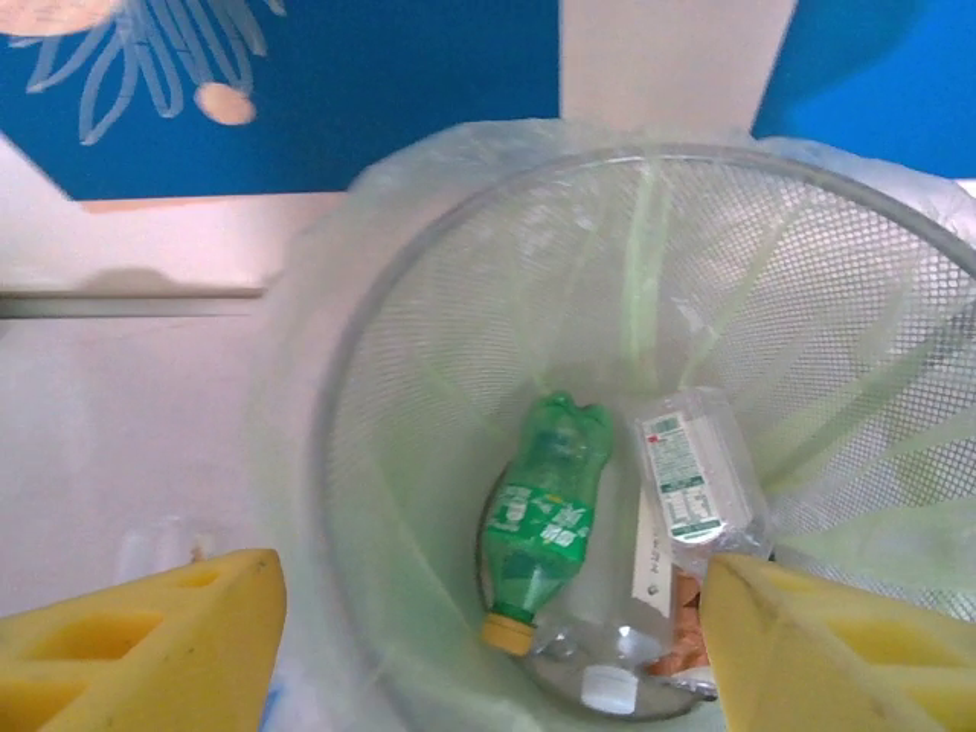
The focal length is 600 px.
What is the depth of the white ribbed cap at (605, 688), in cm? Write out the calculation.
Real span ≈ 3.0 cm
Opposite edges: (583, 686), (636, 693)
Span in pixels = √((636 − 583)² + (693 − 686)²) = 53 px
Distance from the camera = focal length × real span / span in pixels = 600 × 3.0 / 53 = 34.0 cm
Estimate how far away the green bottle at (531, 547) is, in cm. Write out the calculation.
Real span ≈ 15.3 cm
Opposite edges: (496, 645), (582, 407)
Span in pixels = √((582 − 496)² + (645 − 407)²) = 253 px
Distance from the camera = focal length × real span / span in pixels = 600 × 15.3 / 253 = 36.3 cm
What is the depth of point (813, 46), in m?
0.335
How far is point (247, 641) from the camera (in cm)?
8.2
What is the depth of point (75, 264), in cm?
59.1
